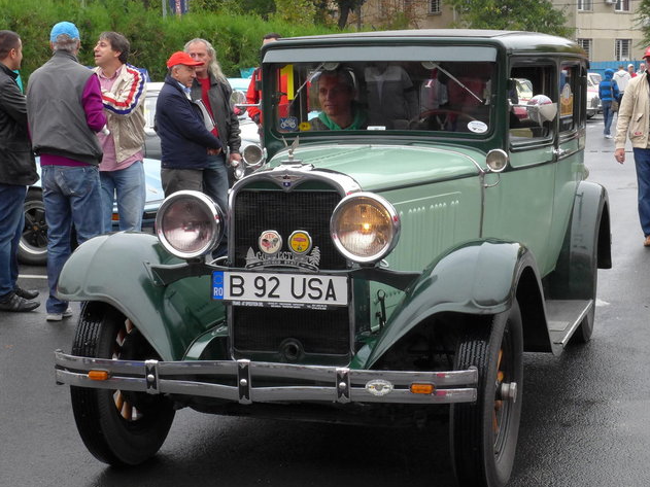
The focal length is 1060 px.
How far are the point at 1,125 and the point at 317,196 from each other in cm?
411

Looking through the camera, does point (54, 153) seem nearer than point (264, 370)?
No

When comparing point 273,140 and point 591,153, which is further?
point 591,153

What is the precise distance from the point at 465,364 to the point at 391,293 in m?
0.65

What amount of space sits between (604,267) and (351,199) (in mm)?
3937

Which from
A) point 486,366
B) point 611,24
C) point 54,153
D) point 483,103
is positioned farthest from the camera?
point 611,24

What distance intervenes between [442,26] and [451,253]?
217 feet

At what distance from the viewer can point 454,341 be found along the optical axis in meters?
4.48

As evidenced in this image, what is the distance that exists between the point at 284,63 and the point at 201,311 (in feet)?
5.72

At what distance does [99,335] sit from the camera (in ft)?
15.2

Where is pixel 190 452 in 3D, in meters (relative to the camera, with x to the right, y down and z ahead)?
(-0.64, 0.99, 5.09)

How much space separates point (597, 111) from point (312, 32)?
1252 cm

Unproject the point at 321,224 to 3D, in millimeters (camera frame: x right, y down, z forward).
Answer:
(-12, -76, 4369)

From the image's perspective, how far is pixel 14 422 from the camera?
18.5 ft

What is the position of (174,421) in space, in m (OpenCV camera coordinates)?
(-0.78, 0.93, 5.60)

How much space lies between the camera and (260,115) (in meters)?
6.14

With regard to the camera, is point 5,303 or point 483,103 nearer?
point 483,103

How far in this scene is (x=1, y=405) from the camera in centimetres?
595

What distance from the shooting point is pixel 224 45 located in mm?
25332

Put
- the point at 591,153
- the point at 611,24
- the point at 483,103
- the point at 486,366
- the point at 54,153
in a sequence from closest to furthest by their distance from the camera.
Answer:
the point at 486,366
the point at 483,103
the point at 54,153
the point at 591,153
the point at 611,24

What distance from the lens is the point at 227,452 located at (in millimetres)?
5064

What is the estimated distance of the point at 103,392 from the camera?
4597 millimetres

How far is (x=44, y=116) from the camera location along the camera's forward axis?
753 cm
